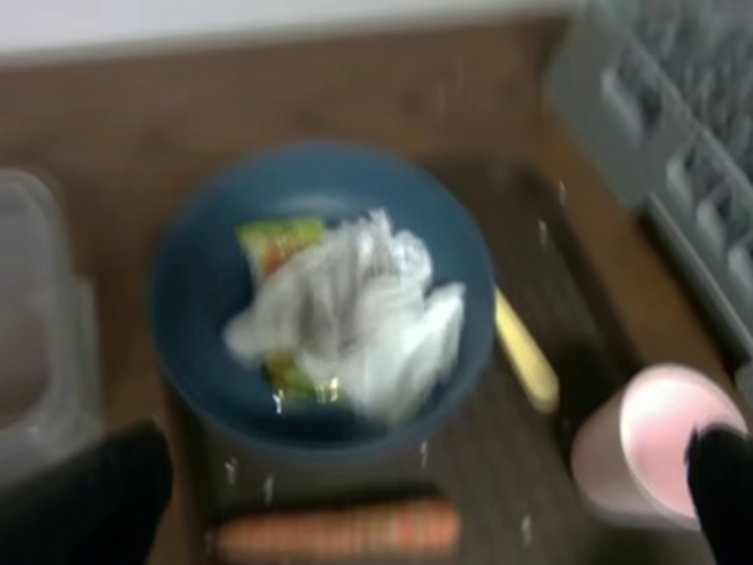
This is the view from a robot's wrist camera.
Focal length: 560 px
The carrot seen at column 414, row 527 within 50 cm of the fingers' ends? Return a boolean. true
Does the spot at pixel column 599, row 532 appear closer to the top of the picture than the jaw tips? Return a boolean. false
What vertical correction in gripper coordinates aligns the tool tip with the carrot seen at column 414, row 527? down 7 in
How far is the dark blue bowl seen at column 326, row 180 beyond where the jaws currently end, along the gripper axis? approximately 12 in
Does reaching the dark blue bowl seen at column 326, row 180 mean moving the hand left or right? left
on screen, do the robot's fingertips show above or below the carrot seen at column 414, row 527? above
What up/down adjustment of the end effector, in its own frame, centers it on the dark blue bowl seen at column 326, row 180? down 2 in
